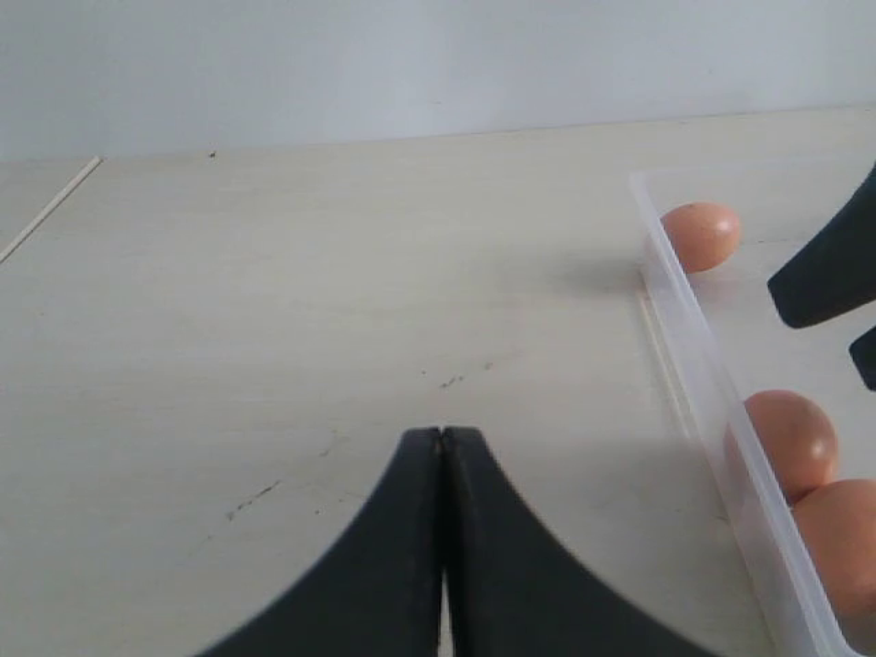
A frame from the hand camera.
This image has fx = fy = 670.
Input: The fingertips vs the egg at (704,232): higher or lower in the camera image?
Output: lower
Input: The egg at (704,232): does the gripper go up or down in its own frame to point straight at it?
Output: down
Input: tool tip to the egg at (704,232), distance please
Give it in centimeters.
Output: about 33.6 centimeters
